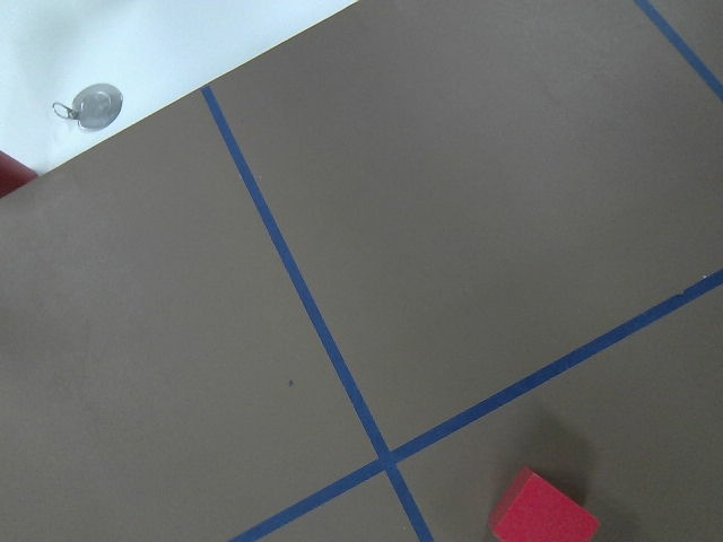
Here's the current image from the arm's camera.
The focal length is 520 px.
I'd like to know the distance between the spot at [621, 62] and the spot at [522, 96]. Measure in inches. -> ~3.7 in
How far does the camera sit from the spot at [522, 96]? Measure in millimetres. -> ~487 mm
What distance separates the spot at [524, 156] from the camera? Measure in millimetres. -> ~471 mm
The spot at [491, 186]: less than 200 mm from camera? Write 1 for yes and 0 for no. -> 0
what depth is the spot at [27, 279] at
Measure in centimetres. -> ~51.9 cm
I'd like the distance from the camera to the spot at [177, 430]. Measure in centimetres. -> ~45.3 cm
